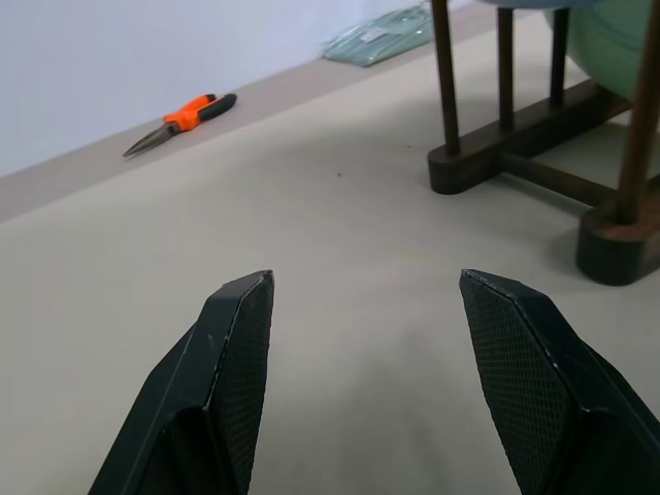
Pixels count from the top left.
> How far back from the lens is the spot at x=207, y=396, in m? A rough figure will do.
0.06 meters
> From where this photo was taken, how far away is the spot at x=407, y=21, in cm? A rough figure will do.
53 centimeters
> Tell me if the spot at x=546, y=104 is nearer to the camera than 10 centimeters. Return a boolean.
false
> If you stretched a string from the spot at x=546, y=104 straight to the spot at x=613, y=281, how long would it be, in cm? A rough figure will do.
14 centimeters
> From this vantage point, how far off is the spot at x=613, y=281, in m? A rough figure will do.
0.14 meters
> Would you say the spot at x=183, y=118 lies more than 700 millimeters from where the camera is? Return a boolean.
false
